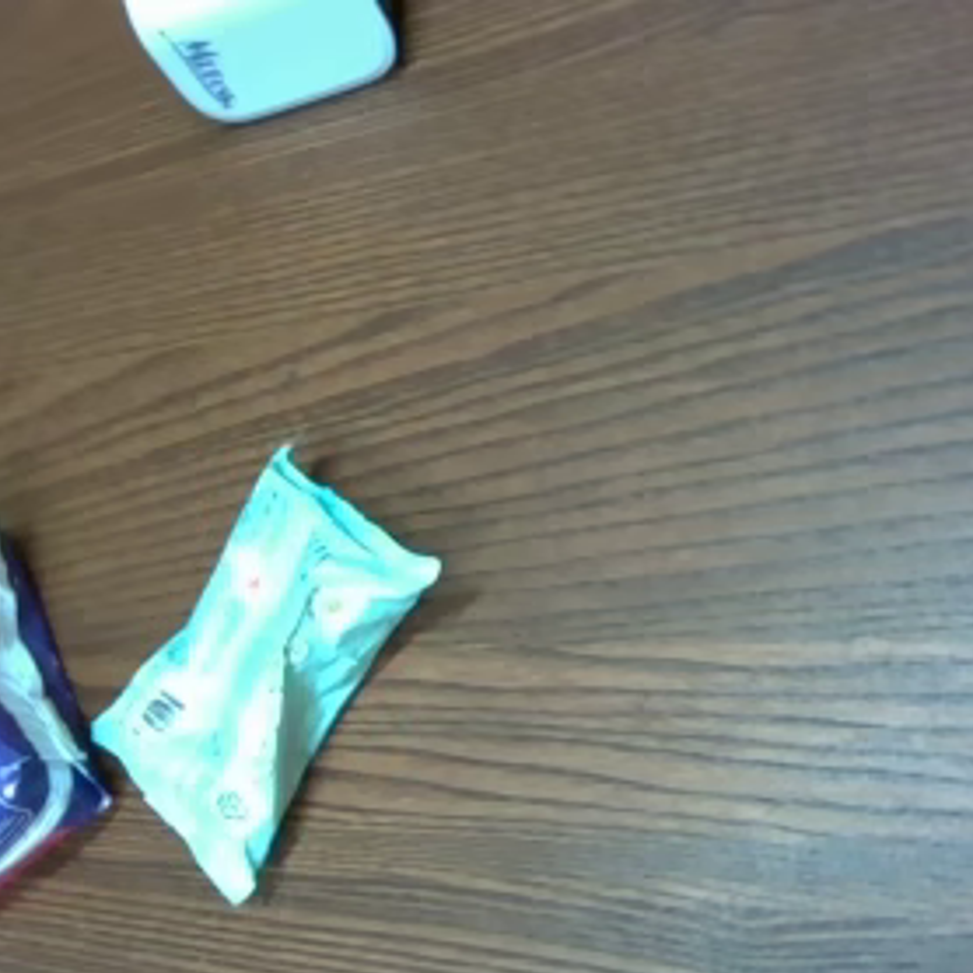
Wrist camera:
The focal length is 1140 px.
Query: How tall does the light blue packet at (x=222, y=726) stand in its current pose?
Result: 3.6 cm.
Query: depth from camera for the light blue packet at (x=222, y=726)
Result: 36.2 cm.
